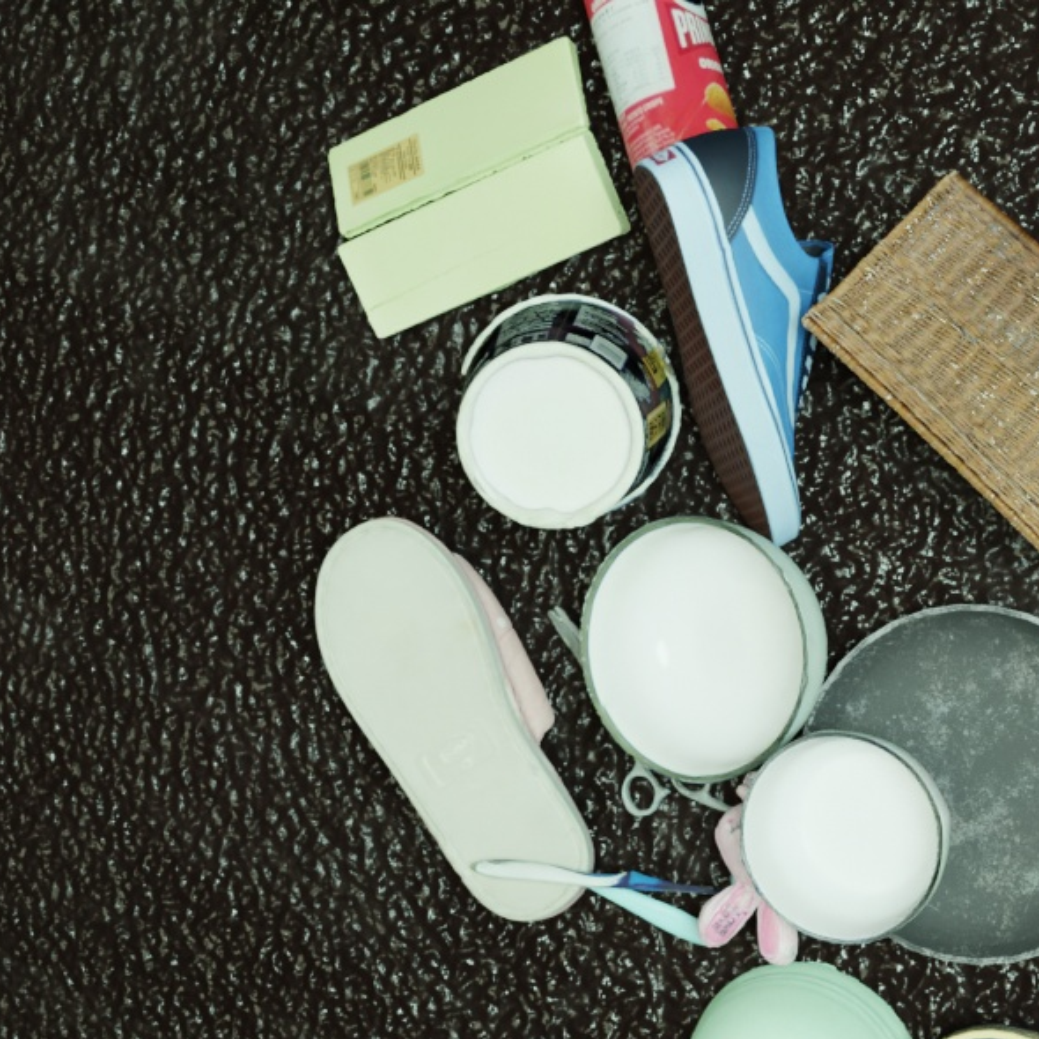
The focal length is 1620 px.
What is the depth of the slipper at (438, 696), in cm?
101.8
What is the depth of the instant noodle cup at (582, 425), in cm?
93.7
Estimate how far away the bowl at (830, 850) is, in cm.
89.4
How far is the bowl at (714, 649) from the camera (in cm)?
94.5
